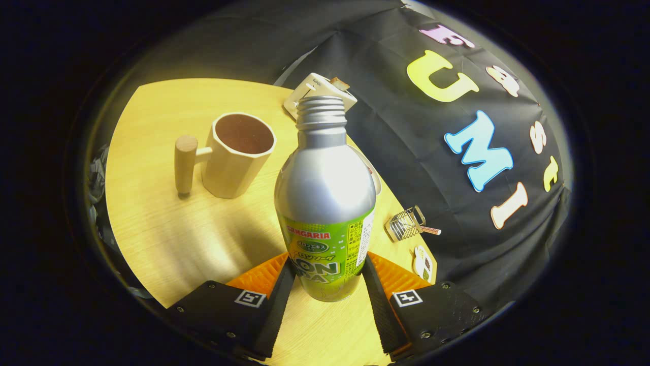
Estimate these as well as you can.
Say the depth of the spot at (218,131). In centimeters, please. Estimated at 18.6 cm.
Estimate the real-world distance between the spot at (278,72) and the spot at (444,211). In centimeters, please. Around 127.9 cm, point to point.
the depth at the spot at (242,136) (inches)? I'd estimate 9.0 in.
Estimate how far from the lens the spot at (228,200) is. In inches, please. Approximately 9.0 in.
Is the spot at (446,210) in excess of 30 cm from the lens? Yes
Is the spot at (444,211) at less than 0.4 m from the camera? No
